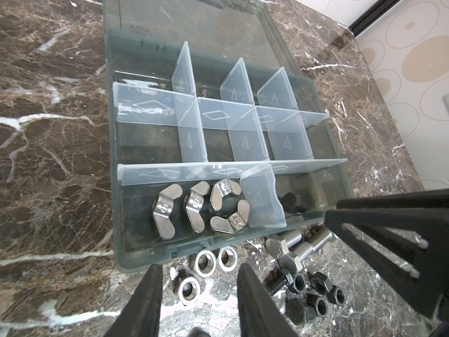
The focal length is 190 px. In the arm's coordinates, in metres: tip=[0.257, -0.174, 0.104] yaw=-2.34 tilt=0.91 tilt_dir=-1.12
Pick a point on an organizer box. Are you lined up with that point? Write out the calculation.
Organizer box: pixel (118, 233)
Where the gripper would land if lowered straight down: (154, 263)
Gap right in the image: about -0.036 m
Gap up in the image: about 0.022 m
Image right, in the arm's axes = (cos(yaw), sin(yaw)) = (cos(-2.34), sin(-2.34)) = (-0.696, -0.718)
Image up, in the arm's axes = (-sin(yaw), cos(yaw)) = (0.718, -0.696)
Move = gap right * image right + gap up * image up = -0.036 * (-0.696, -0.718) + 0.022 * (0.718, -0.696) = (0.041, 0.011) m
Target = tip + move = (0.257, -0.174) + (0.041, 0.011) = (0.298, -0.163) m
Distance to move = sqrt(0.041^2 + 0.011^2) = 0.042 m
Lined up (within 0.02 m)? 0.042 >= 0.02, so no
